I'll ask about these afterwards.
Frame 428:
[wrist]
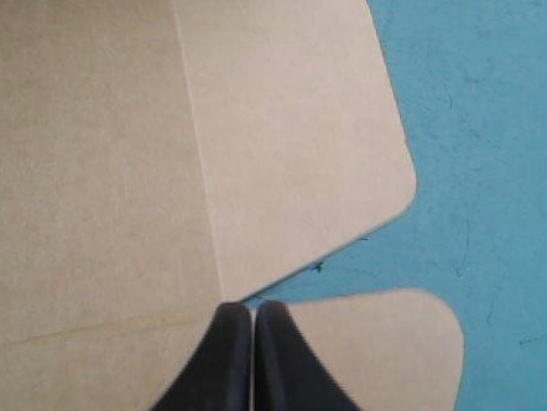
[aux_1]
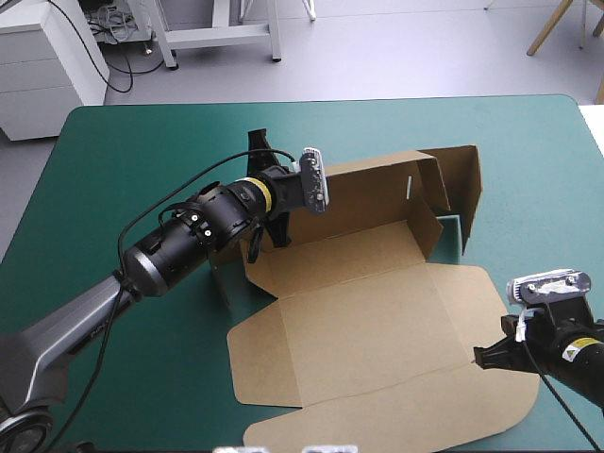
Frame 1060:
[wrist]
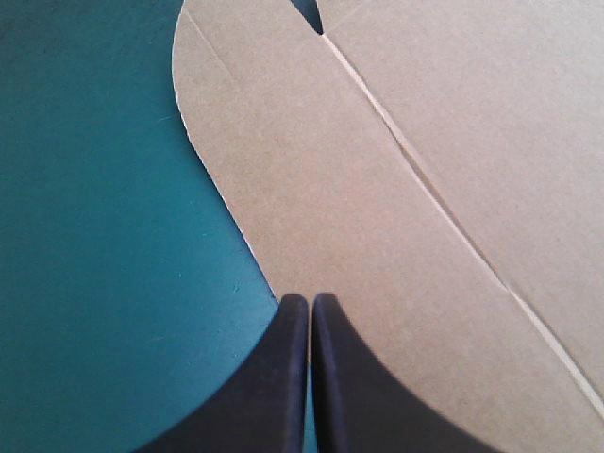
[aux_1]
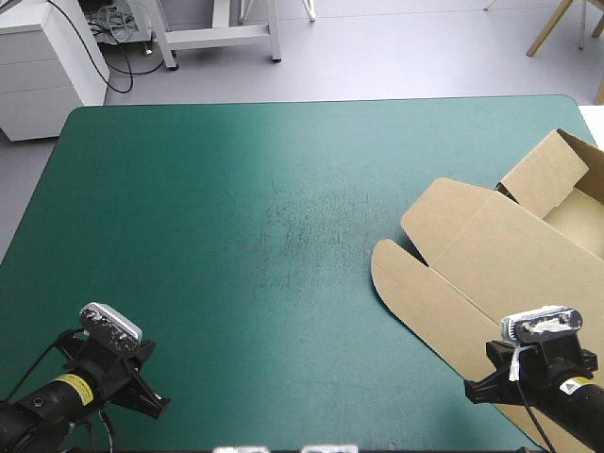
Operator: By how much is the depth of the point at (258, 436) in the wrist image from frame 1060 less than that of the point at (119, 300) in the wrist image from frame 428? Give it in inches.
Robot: 8.0 inches
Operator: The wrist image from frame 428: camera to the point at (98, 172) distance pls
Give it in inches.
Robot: Around 11.1 inches
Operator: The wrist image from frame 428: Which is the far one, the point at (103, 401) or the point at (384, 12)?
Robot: The point at (384, 12)
